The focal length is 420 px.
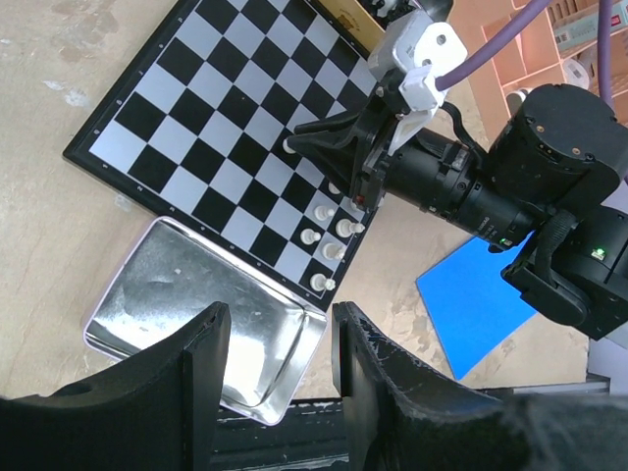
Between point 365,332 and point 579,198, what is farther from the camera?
point 579,198

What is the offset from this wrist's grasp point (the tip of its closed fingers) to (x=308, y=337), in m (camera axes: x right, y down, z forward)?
(0.004, 0.078, 0.284)

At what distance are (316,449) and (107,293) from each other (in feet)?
0.90

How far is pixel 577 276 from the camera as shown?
0.875 feet

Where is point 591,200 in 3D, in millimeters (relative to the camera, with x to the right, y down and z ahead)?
(163, -20, 248)

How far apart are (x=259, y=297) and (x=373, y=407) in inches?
13.85

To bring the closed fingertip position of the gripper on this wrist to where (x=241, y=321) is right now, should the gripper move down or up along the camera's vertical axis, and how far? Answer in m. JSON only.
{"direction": "down", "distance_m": 0.058}

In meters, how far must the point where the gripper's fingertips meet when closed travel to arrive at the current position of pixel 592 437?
0.12

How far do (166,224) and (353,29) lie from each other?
0.29 meters

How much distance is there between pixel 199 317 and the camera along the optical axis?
122 millimetres

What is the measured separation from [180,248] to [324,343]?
7.47 inches

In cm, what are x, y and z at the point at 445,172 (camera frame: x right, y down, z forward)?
(9.2, -4.4, 29.7)

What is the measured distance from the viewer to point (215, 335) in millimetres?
115

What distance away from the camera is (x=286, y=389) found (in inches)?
15.75

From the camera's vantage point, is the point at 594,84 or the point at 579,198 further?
the point at 594,84

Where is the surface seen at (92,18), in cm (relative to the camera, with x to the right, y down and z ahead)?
(-18.6, -18.2, 35.0)

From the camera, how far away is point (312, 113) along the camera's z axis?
1.436 ft

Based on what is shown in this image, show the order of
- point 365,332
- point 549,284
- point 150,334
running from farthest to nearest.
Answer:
point 150,334 → point 549,284 → point 365,332

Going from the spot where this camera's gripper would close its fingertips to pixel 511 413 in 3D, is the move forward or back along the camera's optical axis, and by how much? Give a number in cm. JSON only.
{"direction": "back", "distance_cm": 11.4}

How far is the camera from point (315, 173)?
17.28 inches

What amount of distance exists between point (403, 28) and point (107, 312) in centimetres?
31.1

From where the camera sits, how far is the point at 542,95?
24.2cm

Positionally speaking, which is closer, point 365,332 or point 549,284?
point 365,332

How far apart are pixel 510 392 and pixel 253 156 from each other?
51.5 cm

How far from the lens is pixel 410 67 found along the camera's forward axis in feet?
0.78

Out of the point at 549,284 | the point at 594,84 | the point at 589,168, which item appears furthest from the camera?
the point at 594,84

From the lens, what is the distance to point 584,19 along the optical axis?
1.983 feet
